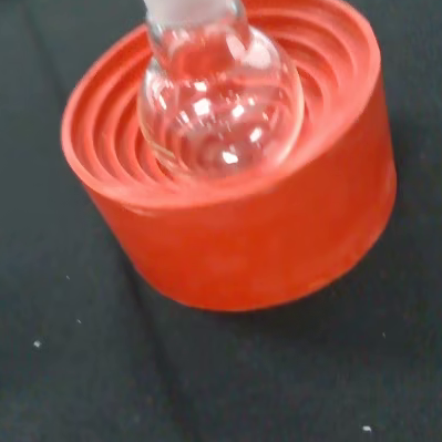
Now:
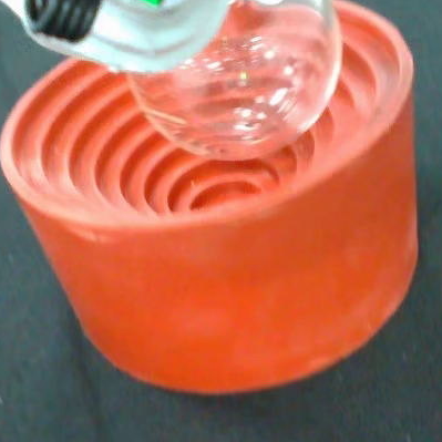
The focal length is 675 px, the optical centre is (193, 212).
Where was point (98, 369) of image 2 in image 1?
[150, 297]
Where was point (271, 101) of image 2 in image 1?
moved
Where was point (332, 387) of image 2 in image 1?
[327, 301]
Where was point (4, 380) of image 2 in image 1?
[81, 308]
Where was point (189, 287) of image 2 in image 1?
[215, 239]
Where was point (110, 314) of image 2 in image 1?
[157, 259]
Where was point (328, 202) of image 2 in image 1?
[313, 172]
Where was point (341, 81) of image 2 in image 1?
[327, 59]
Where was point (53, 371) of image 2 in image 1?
[117, 300]
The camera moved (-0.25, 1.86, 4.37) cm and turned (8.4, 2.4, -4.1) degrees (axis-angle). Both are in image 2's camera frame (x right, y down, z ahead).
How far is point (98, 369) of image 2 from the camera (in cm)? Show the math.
Same point in image 1: (150, 297)
Lens distortion: small
With the camera's turn undone = (150, 297) rotated by (-8.4, -2.4, 4.1) degrees = (110, 396)
Parallax in y = 396 - 369 = 27 px
Pixels from centre = 396 - 212 = 184 px
Depth = (focal length * move down - pixels from centre * move ahead) / parallax = (675 * 1.86 - 184 * 4.37) / 27 = (1255.5 - 804.08) / 27 = 451.42 / 27 = 16.7 cm
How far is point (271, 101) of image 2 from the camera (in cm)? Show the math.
Same point in image 1: it moved, so can't triangulate
Estimated depth: about 14.5 cm
